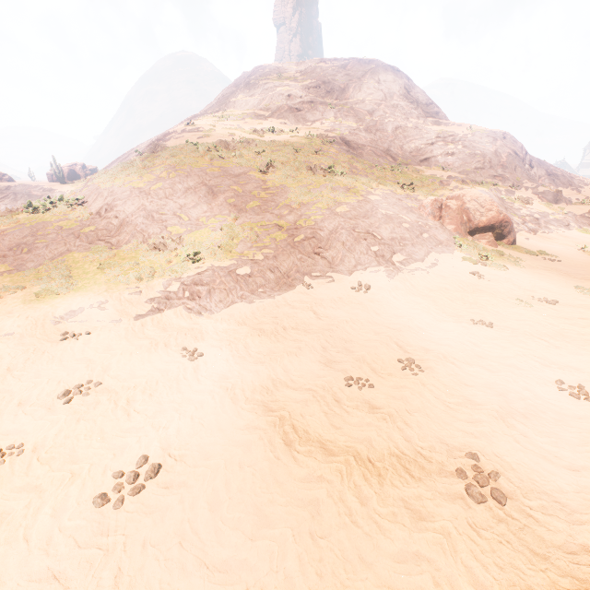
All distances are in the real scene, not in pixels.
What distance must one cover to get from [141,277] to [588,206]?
124 feet

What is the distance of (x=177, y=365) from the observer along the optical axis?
6719 mm

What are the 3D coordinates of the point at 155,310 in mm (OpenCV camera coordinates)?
(-4209, 458, 8891)

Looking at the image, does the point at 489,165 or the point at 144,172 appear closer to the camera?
the point at 144,172

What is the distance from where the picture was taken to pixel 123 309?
8.55 meters

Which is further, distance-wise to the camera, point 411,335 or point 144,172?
point 144,172

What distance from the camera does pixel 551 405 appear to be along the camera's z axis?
5.60m

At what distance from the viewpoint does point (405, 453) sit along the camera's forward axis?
4652mm

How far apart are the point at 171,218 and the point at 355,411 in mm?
10919

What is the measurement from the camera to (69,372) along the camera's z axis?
636 centimetres

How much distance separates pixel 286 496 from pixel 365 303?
278 inches

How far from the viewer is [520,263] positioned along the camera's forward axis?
14.3 metres

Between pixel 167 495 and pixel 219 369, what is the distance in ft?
9.39

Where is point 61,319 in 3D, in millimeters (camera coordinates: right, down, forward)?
(-6133, 641, 7742)

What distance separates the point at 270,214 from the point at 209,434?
1038 centimetres

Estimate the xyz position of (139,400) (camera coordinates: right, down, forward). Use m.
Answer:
(-3.00, 2.04, 5.70)

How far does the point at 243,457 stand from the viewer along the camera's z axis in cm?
456

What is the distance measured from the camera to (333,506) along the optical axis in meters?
3.86

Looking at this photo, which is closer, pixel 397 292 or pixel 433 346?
pixel 433 346

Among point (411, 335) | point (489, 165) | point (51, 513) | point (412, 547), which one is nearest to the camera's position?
point (412, 547)

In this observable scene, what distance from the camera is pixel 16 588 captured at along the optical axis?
3.08 m

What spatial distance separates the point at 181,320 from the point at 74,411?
3773 millimetres

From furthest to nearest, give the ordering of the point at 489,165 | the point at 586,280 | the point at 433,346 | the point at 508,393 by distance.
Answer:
the point at 489,165 > the point at 586,280 > the point at 433,346 > the point at 508,393
